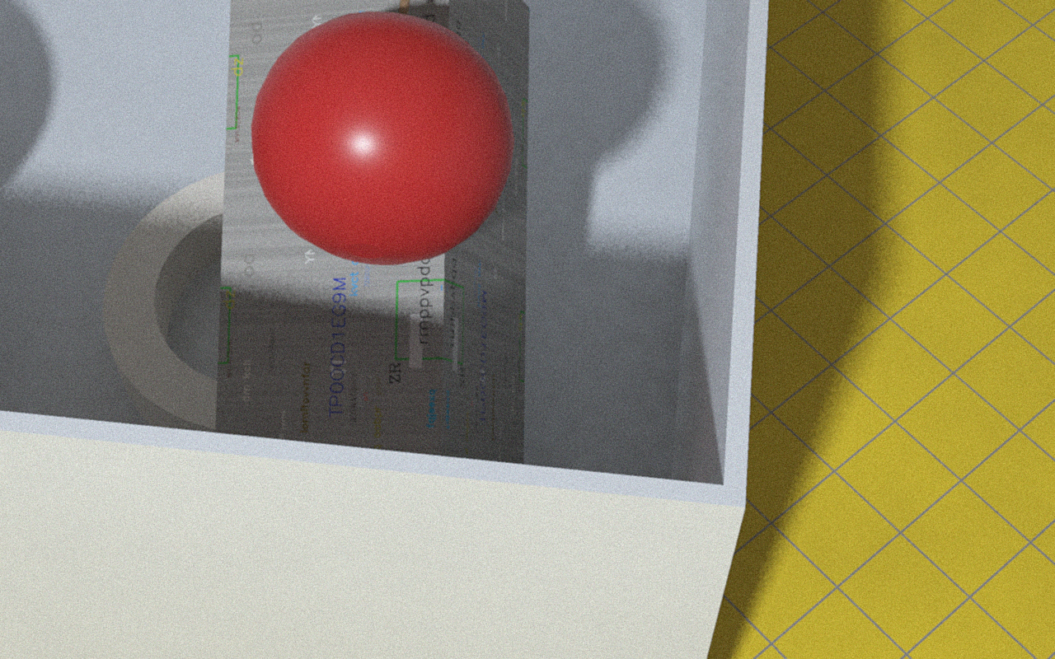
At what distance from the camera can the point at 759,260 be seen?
594mm

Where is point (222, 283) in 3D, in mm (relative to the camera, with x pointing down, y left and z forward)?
(-13, 84, 451)

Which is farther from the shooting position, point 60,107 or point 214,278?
point 60,107

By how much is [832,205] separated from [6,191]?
306 mm

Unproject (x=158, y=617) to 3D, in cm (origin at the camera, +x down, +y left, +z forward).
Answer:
(6.5, 8.3, 37.0)

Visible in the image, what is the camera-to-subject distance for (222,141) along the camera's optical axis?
619mm

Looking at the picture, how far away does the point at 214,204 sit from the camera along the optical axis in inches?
22.54

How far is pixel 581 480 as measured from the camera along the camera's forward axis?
0.973ft

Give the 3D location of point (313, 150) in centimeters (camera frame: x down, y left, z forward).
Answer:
(-4.1, 4.9, 37.7)

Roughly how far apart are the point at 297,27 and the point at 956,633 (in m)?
0.275

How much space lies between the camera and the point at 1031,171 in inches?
24.28

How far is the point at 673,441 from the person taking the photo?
54.9 cm

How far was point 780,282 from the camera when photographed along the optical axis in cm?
58.8

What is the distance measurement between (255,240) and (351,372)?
4.7 centimetres

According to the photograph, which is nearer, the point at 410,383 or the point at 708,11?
the point at 410,383

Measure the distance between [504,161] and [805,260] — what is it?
0.742 feet

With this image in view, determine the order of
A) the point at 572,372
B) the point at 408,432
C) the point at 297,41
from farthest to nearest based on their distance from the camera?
the point at 572,372, the point at 408,432, the point at 297,41

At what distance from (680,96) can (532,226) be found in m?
0.085

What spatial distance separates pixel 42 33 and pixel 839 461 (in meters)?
0.352

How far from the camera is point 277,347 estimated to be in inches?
17.45

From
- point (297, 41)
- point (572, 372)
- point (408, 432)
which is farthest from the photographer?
point (572, 372)

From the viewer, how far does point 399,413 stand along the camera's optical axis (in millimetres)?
430
